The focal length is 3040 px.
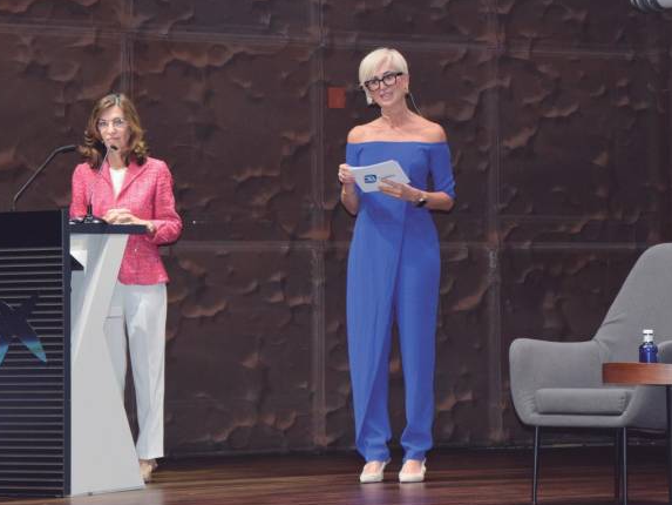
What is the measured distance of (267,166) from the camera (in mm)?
15791

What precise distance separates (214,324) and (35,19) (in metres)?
1.87

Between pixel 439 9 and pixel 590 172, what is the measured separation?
1399 mm

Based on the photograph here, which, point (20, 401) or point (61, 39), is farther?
point (61, 39)

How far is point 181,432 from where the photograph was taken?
15.4 metres

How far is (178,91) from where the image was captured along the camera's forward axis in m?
15.4

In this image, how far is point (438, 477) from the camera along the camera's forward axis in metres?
13.5

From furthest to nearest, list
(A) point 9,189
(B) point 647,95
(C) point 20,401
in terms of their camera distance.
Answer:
(B) point 647,95 > (A) point 9,189 > (C) point 20,401

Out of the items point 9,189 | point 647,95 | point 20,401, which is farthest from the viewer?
point 647,95

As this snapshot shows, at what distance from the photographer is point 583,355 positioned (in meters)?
12.0

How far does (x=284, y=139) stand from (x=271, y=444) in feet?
5.21

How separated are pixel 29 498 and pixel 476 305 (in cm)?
511

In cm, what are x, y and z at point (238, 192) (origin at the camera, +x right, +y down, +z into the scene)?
(-50, -31, 1566)

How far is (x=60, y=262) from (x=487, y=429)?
17.0ft

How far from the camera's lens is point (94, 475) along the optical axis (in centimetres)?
1214

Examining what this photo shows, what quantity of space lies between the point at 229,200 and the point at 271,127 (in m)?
0.48

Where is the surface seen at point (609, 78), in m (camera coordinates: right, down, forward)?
(1.55, -0.99, 17.26)

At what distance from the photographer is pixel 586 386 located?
1195cm

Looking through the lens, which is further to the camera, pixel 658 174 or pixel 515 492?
pixel 658 174

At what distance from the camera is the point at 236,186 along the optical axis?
15647mm

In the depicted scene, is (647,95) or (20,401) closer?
(20,401)

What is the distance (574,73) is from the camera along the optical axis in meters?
17.1

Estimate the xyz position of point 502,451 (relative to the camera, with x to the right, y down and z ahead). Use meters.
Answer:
(0.89, 1.06, 16.15)
